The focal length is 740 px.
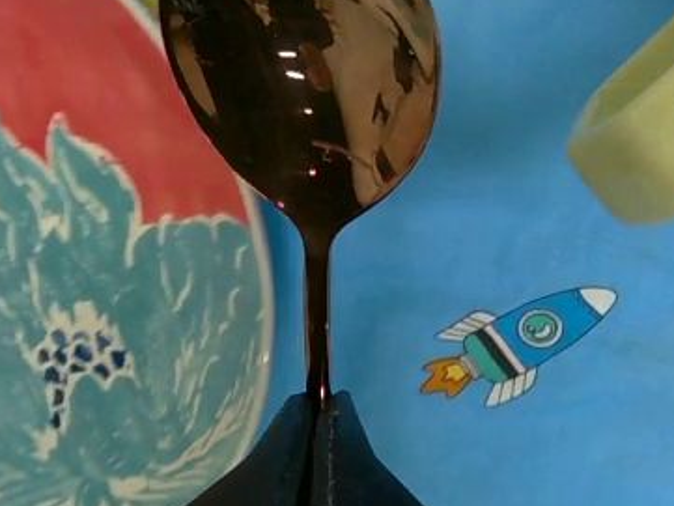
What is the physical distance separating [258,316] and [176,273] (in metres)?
0.03

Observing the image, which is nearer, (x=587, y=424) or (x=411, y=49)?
(x=411, y=49)

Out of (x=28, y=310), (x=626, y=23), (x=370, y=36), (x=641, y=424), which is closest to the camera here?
(x=370, y=36)

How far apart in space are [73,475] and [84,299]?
6.6 centimetres

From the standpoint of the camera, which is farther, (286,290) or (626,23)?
(286,290)

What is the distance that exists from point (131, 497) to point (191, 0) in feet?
0.60

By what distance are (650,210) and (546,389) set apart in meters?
0.12

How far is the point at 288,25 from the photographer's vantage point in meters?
0.11

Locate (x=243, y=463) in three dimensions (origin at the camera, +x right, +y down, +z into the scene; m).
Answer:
(-0.013, 0.030, 0.102)

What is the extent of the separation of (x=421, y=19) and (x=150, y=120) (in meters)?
0.11

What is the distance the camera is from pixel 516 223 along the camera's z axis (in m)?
0.19

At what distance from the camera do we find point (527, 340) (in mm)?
198

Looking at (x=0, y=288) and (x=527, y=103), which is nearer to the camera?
(x=527, y=103)

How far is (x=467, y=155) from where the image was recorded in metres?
0.19

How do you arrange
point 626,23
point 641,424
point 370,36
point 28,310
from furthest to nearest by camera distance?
point 28,310 → point 641,424 → point 626,23 → point 370,36

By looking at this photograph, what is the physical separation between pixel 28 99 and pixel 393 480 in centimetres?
16.8

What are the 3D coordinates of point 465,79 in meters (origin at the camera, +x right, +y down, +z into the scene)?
(0.031, -0.042, 0.182)

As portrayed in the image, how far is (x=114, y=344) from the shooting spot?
0.761 feet

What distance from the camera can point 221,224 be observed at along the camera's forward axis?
0.646 feet

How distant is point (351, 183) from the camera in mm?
120

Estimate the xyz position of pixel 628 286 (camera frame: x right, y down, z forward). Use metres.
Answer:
(0.074, 0.009, 0.185)

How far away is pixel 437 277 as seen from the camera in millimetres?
200

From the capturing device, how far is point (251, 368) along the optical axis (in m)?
0.20
